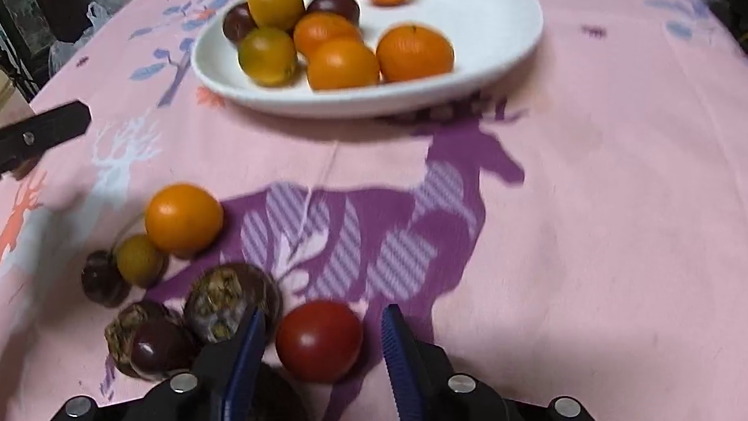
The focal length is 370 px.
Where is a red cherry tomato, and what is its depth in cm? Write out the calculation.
Location: (320, 336)
Edge pixels: (276, 338), (361, 344)
Apparent size = √((361 - 276)² + (344 - 338)²) = 85 px
Real size ≈ 2.9 cm
Depth = focal length · real size / apparent size = 370 · 2.9 / 85 = 12.6 cm
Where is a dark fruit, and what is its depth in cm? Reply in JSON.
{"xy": [339, 4], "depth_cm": 21.5}
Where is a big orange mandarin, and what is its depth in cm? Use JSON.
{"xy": [343, 63], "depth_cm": 16.8}
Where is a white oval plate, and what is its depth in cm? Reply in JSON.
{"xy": [491, 18], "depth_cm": 22.0}
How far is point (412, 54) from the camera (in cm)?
17.0
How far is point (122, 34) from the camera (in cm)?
41.8
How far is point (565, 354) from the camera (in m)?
0.108
